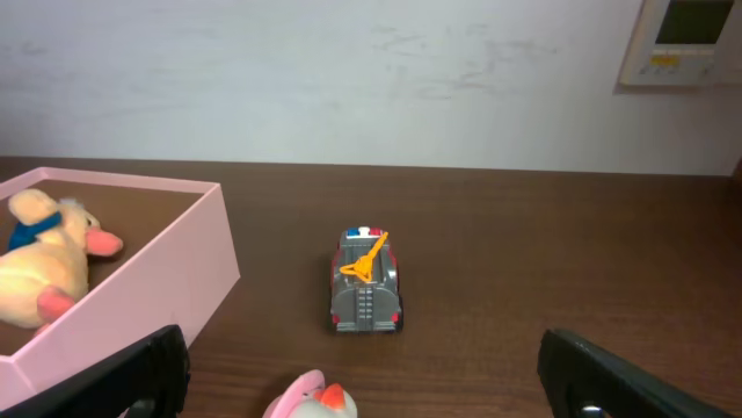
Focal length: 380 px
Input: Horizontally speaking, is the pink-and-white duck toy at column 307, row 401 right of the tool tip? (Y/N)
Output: N.
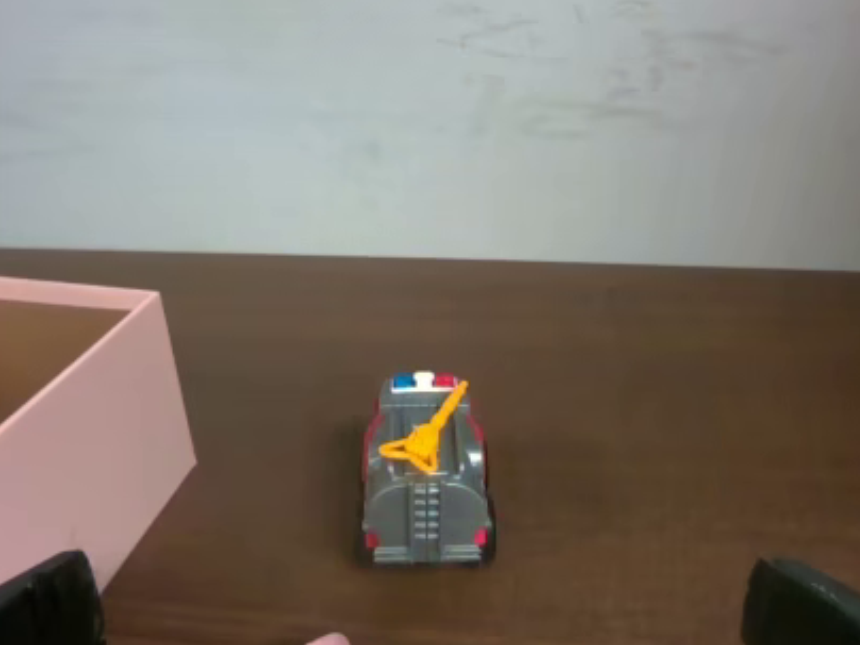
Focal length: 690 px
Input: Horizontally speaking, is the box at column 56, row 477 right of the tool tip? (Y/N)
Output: N.
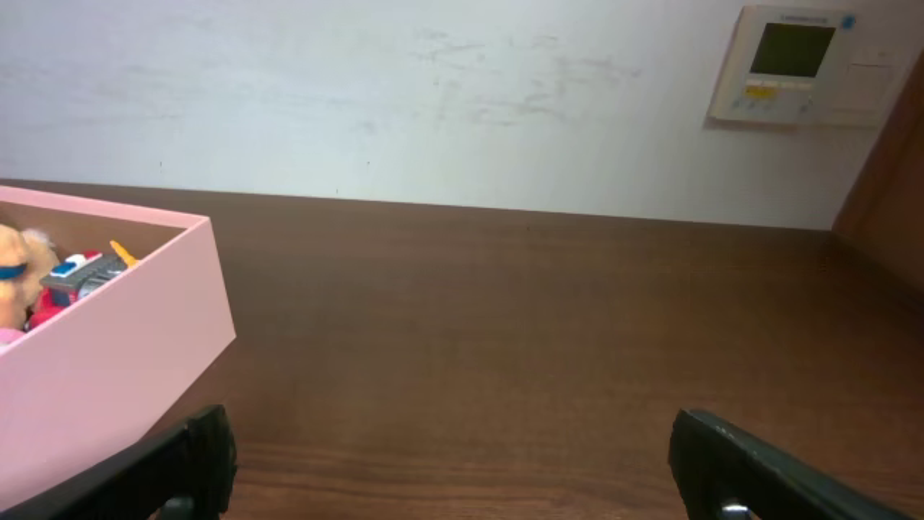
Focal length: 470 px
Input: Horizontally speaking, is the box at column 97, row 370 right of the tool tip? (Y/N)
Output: N.
